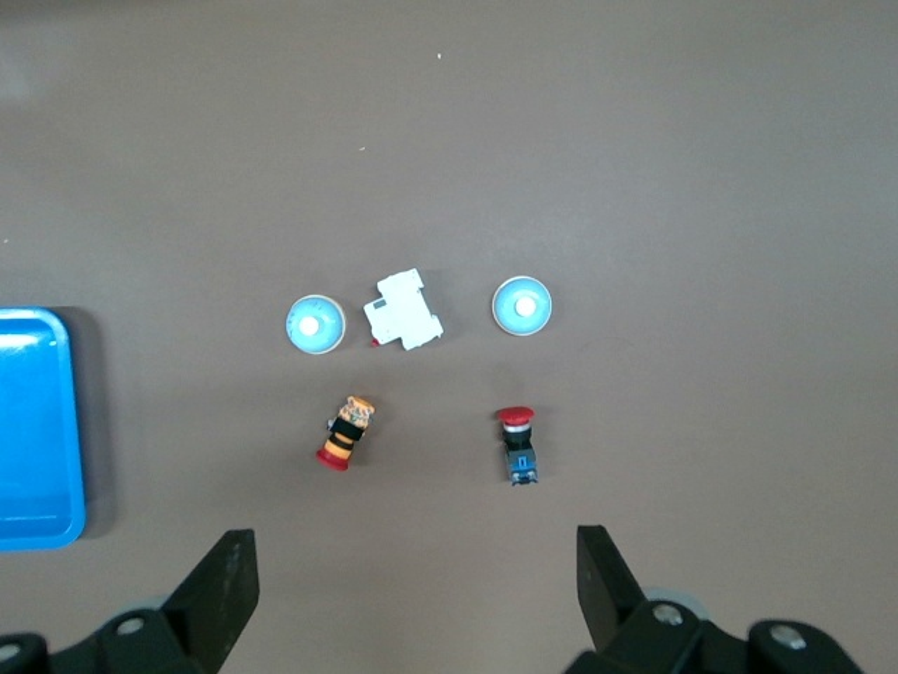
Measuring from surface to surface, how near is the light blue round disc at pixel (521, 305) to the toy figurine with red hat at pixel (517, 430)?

7.7 cm

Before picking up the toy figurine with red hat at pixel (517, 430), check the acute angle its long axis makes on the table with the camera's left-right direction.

85 degrees

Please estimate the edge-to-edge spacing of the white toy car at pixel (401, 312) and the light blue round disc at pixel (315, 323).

2.3 cm

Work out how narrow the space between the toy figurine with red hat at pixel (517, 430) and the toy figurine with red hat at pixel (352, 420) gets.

13.2 cm

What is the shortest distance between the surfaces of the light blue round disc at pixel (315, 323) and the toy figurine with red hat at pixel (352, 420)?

5.4 cm

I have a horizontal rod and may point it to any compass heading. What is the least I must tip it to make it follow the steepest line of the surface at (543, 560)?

0 degrees

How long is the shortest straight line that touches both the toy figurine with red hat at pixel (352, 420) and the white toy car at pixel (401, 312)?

6.2 cm

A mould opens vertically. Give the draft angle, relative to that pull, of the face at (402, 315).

89 degrees

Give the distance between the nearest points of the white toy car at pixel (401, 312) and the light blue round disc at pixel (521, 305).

6.0 cm

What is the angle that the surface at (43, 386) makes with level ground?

1 degree

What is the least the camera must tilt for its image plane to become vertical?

85 degrees

